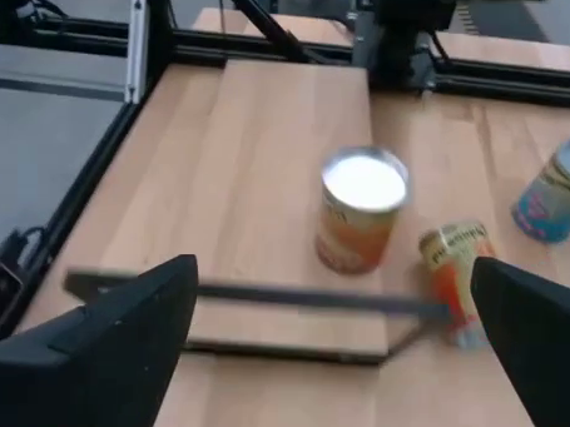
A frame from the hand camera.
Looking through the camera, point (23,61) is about 2109 millimeters away.
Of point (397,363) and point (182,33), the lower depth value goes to point (397,363).
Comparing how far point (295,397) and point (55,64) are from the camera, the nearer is point (295,397).
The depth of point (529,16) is 2492 millimeters.
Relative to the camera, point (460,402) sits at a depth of 342 millimeters.
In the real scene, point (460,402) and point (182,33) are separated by 628 millimeters, point to point.
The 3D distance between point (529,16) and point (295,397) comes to 3006 millimeters.
